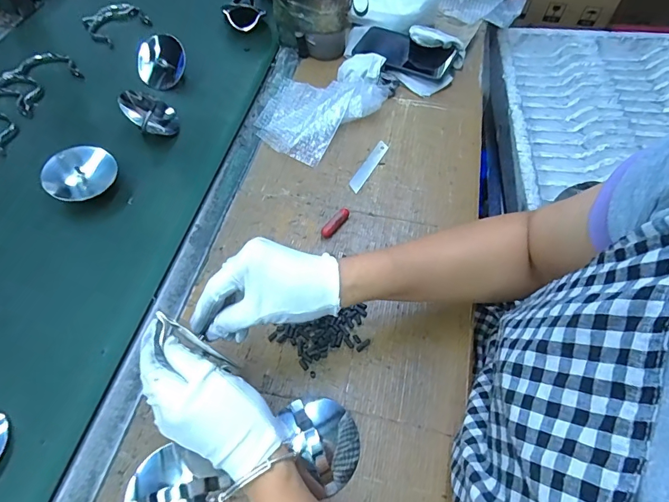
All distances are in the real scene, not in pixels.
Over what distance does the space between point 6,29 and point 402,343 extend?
2.990 feet

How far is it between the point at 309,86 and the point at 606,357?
583mm

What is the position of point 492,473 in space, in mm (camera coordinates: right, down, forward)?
(102, 143, 268)

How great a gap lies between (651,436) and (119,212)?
21.72 inches

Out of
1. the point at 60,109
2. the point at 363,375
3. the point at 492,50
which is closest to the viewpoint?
the point at 363,375

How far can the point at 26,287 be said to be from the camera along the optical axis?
467mm

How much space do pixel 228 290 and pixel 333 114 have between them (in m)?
0.355

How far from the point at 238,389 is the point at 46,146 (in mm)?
506

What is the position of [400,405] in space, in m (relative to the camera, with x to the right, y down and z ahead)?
(0.065, 0.152, 0.409)

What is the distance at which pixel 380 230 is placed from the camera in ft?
1.713

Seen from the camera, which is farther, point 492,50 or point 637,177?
point 492,50

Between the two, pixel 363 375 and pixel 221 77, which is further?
pixel 221 77

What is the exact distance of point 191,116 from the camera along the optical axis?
2.078ft

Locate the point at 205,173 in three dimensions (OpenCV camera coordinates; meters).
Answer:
(-0.179, -0.107, 0.576)

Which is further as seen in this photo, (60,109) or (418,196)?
(60,109)

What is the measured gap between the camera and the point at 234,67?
710mm

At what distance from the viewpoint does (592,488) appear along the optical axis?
0.184m

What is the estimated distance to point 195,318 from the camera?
0.342m

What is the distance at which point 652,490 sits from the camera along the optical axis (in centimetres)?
17.1

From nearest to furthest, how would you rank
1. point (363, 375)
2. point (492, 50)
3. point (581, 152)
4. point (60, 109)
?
point (363, 375) < point (60, 109) < point (581, 152) < point (492, 50)

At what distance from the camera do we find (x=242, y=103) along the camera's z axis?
655mm

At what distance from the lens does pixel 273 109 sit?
25.19 inches

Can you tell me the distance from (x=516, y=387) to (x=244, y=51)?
2.285ft
